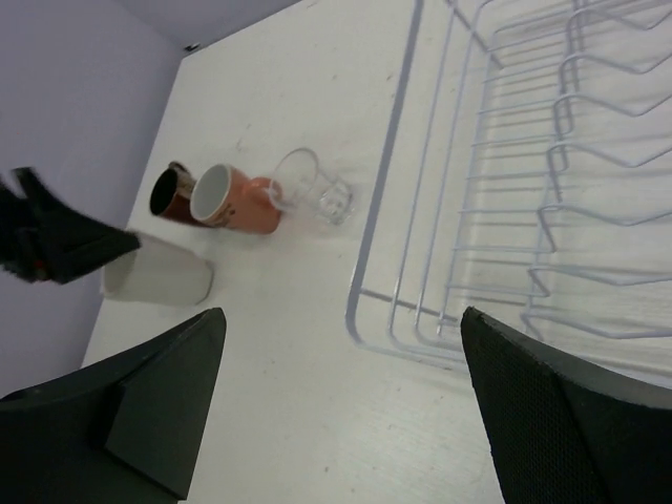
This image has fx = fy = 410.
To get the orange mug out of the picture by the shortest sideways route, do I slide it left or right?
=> left
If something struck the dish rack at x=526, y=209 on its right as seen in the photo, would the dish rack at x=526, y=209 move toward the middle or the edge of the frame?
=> the middle
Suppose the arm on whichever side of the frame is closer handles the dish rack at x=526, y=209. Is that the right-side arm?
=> yes
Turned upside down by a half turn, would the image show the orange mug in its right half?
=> yes
